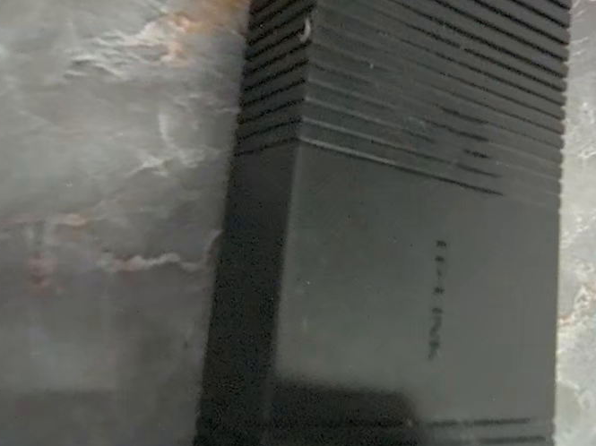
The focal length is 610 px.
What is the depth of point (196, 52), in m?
0.115
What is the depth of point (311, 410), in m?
0.092
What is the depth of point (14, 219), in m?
0.095
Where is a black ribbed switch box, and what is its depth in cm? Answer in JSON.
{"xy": [379, 364], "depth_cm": 9.9}
